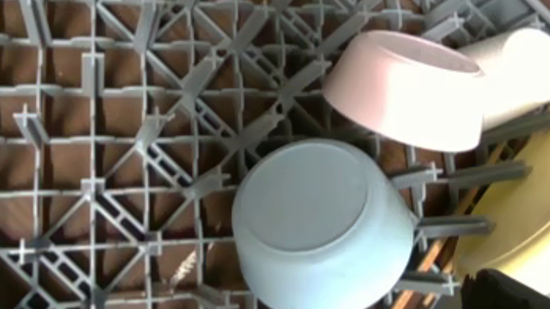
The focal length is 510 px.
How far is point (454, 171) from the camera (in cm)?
44.1
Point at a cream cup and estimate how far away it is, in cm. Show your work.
Pixel: (519, 73)
Edge pixels: (505, 33), (531, 111)
Size in the image = √((531 − 505)² + (111 − 33)²) = 82 px
Physical size ≈ 6.2 cm
Distance from the camera = focal length × physical size / size in the image = 510 × 6.2 / 82 = 38.6 cm
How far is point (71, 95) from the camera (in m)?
0.383
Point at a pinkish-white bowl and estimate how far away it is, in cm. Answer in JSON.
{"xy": [408, 90], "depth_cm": 33.3}
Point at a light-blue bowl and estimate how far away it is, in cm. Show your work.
Pixel: (322, 232)
Edge pixels: (266, 155), (368, 307)
Size in the image = √((368 − 266)² + (307 − 155)²) = 183 px
Physical size ≈ 11.4 cm
Distance from the camera = focal length × physical size / size in the image = 510 × 11.4 / 183 = 31.8 cm
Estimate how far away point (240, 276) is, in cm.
38.5
